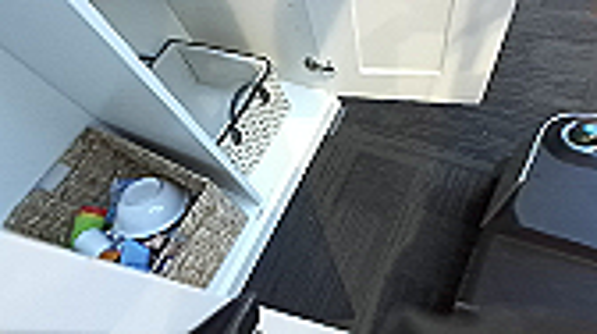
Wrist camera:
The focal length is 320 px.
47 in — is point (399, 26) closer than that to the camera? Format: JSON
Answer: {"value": true}
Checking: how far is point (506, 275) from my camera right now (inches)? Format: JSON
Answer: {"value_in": 19.5}
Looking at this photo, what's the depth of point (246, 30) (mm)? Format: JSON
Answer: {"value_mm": 858}
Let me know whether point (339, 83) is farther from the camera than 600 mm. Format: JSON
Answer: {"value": true}
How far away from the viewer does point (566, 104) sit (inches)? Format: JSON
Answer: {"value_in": 32.7}
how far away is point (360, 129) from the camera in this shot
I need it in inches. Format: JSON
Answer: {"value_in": 37.7}
